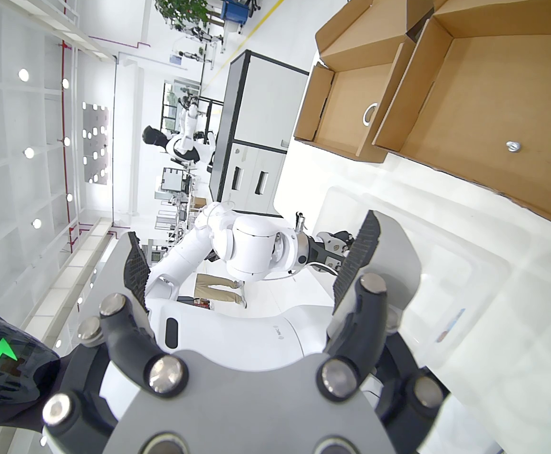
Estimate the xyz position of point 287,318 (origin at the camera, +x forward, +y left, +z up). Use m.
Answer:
(0.549, -0.022, -0.220)

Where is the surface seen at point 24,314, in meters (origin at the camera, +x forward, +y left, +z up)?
(3.675, 4.705, -1.666)

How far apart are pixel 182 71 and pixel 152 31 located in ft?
3.057

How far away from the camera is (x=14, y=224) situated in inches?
130.27

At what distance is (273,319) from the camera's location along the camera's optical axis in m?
0.540

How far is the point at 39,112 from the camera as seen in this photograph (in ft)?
11.463

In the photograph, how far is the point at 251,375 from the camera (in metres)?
0.061

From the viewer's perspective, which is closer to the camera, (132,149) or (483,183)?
(483,183)

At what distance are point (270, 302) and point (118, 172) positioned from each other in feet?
15.878

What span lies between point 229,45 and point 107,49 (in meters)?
2.590

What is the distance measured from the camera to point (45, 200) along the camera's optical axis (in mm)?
3997

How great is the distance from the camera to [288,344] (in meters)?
0.476

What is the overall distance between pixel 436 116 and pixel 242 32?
17.079ft

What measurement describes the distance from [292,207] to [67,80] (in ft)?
19.821

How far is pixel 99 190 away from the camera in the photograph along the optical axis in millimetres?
5121

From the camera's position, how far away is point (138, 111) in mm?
4717

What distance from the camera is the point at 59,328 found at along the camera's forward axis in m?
3.959

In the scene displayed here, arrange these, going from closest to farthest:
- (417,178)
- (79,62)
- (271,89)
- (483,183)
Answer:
(483,183)
(417,178)
(271,89)
(79,62)

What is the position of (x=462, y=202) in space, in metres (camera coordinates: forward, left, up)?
(0.351, -0.280, 0.036)

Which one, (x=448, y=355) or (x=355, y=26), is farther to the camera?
(x=355, y=26)

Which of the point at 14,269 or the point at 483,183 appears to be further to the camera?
the point at 14,269

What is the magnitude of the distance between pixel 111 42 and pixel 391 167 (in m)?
6.310

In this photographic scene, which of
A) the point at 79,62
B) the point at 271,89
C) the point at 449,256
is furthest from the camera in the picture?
the point at 79,62
